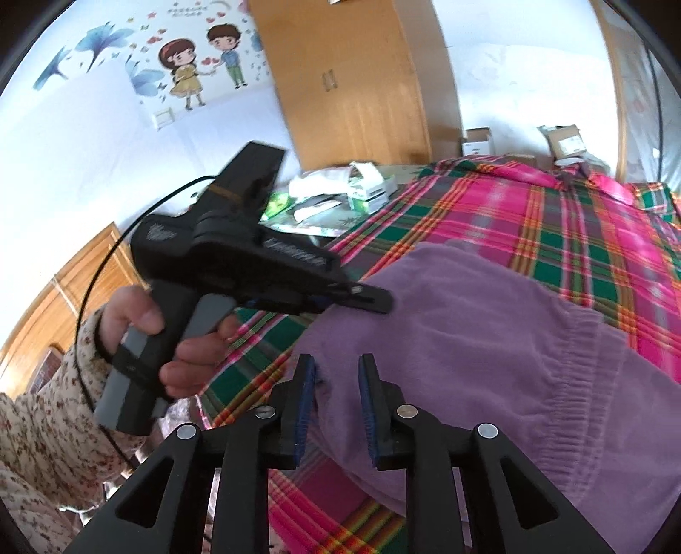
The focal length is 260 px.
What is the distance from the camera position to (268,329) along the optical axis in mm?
273

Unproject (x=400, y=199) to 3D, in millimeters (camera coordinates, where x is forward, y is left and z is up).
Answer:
(427, -106, 162)

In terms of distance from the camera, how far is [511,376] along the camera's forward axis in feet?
0.443

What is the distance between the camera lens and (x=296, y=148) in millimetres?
1356

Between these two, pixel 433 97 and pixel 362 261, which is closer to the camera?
pixel 362 261

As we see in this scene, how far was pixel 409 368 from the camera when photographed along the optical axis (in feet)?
0.521

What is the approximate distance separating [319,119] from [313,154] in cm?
22.1

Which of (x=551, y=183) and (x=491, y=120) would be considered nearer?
(x=551, y=183)

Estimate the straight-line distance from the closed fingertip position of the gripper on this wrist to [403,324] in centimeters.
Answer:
7.5

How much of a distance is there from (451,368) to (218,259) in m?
0.150

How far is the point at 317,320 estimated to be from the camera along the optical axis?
0.192 m

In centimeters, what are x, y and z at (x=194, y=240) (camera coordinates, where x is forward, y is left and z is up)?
(11.4, 7.1, 2.6)

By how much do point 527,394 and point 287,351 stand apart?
0.205 metres

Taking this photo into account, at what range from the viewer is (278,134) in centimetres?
127.3

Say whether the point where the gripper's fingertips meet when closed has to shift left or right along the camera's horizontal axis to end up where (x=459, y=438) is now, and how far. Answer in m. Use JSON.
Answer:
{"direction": "right", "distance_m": 0.037}

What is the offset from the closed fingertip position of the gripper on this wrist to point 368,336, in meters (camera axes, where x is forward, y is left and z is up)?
(0.052, -0.019, 0.006)

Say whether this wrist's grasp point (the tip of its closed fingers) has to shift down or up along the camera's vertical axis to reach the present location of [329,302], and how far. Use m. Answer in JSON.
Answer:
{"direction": "up", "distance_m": 0.029}

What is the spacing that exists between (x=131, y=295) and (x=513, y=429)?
22.9cm

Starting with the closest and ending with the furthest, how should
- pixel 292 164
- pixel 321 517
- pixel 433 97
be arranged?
pixel 321 517, pixel 433 97, pixel 292 164

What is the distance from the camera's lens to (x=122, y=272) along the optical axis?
0.779 meters

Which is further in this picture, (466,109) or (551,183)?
(466,109)

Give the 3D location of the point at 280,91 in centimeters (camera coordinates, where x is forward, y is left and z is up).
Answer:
(110.8, 32.5, 110.8)

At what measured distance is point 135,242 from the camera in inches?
4.21

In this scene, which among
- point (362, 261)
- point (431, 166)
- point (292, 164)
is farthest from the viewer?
point (292, 164)

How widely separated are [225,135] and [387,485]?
1440 millimetres

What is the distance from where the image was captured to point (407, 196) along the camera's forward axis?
1.418 feet

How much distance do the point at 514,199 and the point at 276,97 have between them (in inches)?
56.05
